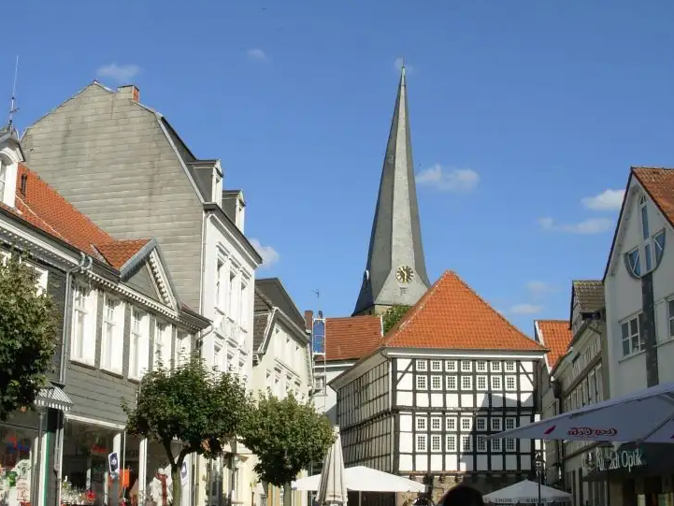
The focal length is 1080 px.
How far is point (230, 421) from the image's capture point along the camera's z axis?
24.5 metres

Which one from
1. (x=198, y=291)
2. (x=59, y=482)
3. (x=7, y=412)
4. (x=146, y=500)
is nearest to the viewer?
(x=7, y=412)

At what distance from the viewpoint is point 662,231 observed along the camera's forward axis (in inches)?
1178

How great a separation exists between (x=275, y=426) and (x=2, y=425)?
14.6 meters

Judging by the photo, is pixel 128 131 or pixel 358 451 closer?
pixel 128 131

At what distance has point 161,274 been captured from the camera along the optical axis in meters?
30.7

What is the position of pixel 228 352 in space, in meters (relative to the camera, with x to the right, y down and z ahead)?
(-3.89, 3.56, 38.80)

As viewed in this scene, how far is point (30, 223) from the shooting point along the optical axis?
76.8 ft

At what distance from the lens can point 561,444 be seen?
5151 centimetres

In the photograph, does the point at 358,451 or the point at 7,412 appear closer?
the point at 7,412

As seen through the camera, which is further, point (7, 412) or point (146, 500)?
point (146, 500)

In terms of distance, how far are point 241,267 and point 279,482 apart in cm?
829

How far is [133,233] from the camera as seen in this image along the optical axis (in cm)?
3591

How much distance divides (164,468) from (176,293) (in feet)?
17.2

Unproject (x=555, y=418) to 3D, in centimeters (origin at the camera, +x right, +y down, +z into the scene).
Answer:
(268, 202, 1325)

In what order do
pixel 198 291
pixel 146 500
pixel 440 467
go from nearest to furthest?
pixel 146 500
pixel 198 291
pixel 440 467

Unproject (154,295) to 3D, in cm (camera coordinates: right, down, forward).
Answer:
(-515, 119, 3053)

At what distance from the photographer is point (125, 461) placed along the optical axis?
2946 centimetres

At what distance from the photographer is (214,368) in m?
27.9

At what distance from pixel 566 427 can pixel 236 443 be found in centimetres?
2793

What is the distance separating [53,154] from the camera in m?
37.0

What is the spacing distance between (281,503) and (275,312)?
928 cm

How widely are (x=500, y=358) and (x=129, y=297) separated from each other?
1212 inches
